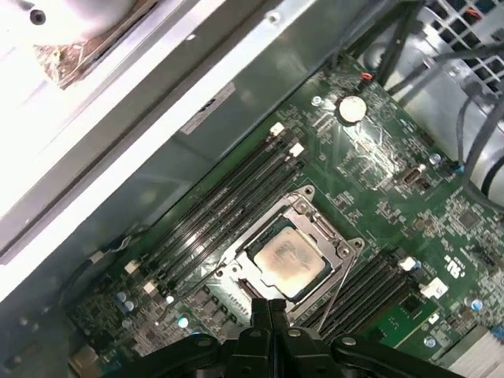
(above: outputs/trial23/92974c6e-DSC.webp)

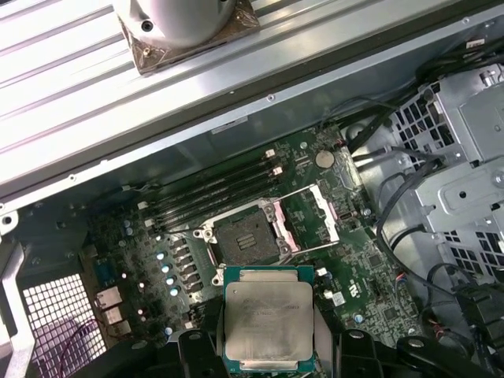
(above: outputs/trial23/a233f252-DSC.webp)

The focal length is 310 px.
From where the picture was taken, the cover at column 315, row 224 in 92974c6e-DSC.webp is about 234 mm away.
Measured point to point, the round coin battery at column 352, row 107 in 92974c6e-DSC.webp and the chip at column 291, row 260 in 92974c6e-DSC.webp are 124 mm apart.
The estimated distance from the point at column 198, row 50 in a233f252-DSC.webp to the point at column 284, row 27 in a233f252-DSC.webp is 109 mm.
